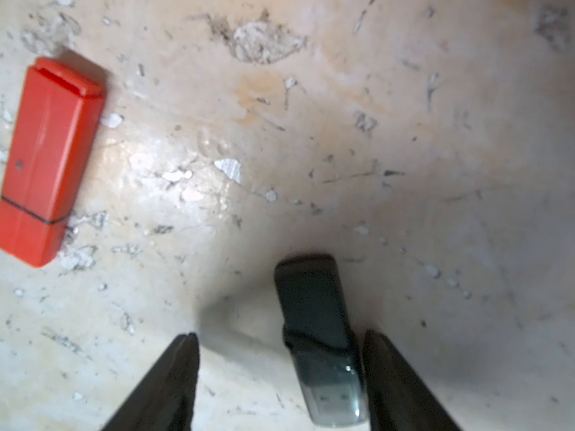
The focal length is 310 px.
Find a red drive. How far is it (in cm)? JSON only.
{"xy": [61, 103], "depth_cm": 7.5}
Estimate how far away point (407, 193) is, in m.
0.08
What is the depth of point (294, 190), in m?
0.08
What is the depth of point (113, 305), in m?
0.10
